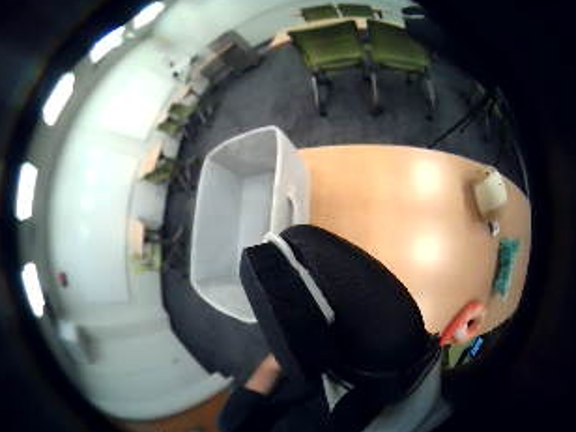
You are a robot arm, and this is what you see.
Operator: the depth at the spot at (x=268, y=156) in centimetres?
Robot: 33.5cm
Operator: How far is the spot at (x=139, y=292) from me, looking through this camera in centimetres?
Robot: 144.5cm
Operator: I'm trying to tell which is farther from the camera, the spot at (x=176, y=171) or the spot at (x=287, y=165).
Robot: the spot at (x=176, y=171)
